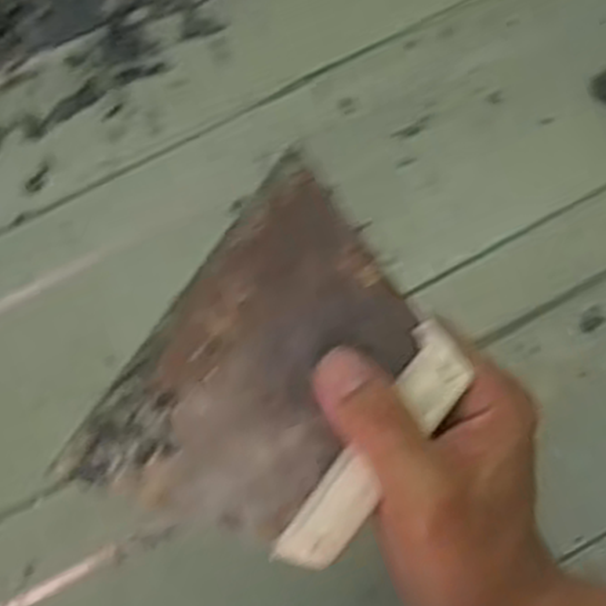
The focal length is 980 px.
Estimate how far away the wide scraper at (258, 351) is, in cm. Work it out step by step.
Edges: (307, 158), (65, 481)
Actual size ≈ 14.4 cm
Apparent size = √((307 − 65)² + (481 − 158)²) = 404 px
Depth = focal length × actual size ÷ apparent size = 980 × 14.4 ÷ 404 = 34.9 cm
